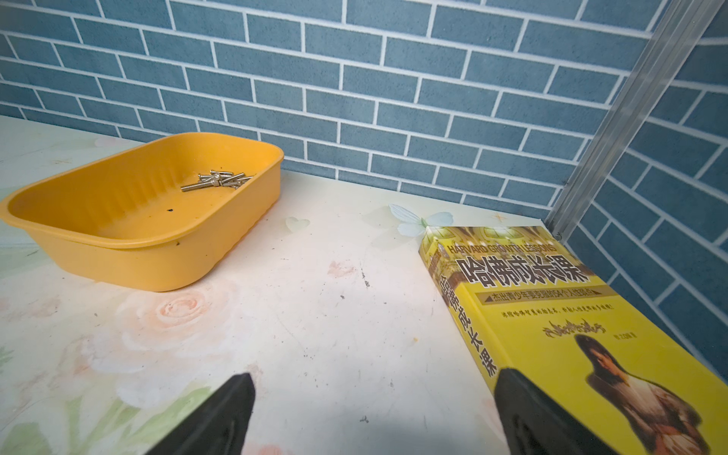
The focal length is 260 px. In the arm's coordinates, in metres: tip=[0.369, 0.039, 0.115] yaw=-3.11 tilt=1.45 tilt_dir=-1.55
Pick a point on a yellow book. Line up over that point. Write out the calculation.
Yellow book: pixel (551, 315)
Going straight down, the gripper lands: below the image
Offset right in the image ≈ 0.169 m
Offset up in the image ≈ 0.103 m
Image right, in the arm's axes = (cos(yaw), sin(yaw)) = (cos(-3.11), sin(-3.11)) = (-1.000, -0.032)
Image up, in the arm's axes = (-sin(yaw), cos(yaw)) = (0.032, -1.000)
Move = offset right × image right + offset up × image up = 0.169 × (-1.000, -0.032) + 0.103 × (0.032, -1.000) = (-0.166, -0.108) m
Goal = tip + move = (0.369, 0.039) + (-0.166, -0.108) = (0.203, -0.069) m
Distance to move = √((-0.166)² + (-0.108)²) = 0.198 m
Lined up before moving (within 0.02 m)? 0.198 ≥ 0.02, so no
